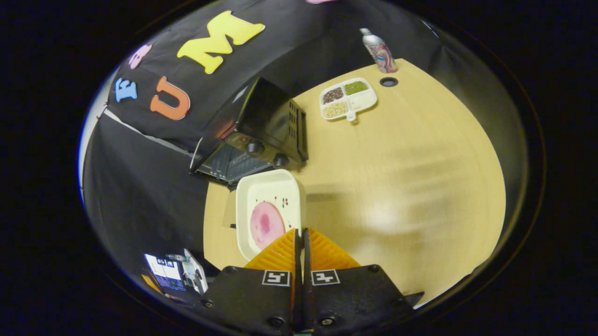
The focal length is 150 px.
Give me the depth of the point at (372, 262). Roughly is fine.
That's 8 in.

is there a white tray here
yes

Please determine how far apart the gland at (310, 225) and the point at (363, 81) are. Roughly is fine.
I don't see any gland in this image.

